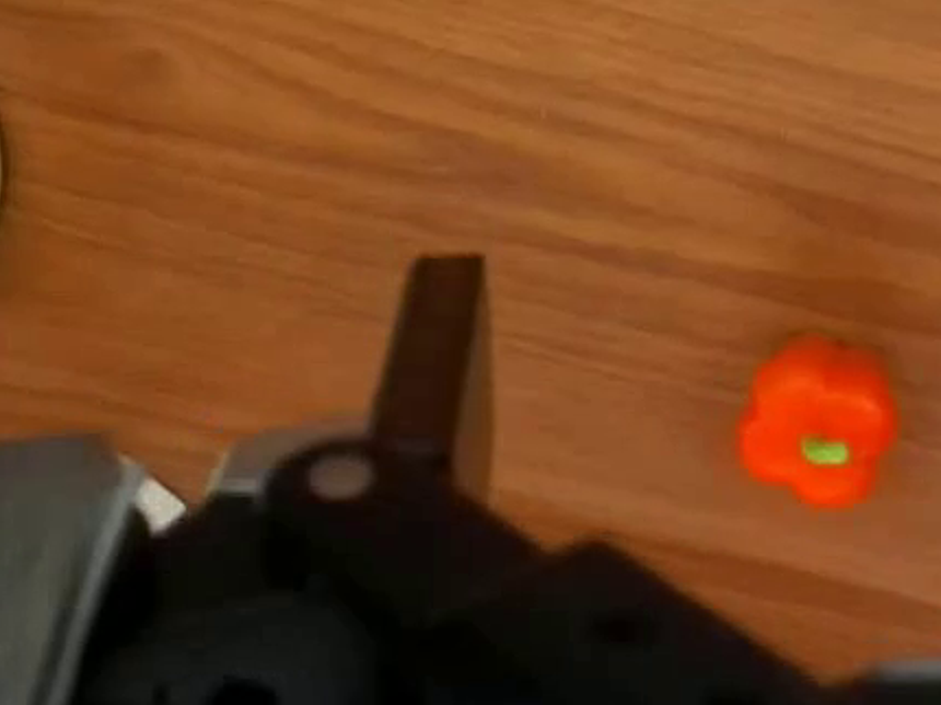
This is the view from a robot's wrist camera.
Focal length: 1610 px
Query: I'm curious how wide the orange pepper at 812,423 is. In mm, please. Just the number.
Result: 45
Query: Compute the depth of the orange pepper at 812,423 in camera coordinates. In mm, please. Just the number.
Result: 506
